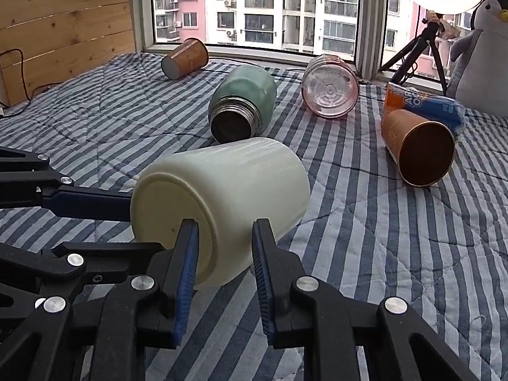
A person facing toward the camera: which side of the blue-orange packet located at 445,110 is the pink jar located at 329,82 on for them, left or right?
Right
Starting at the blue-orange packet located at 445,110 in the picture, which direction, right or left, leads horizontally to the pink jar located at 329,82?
Left
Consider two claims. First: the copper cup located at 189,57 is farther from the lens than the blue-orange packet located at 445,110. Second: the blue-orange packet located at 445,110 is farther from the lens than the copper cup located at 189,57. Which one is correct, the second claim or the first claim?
The first claim
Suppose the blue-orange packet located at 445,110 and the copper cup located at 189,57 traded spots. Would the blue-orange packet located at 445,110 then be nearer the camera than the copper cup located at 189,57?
No
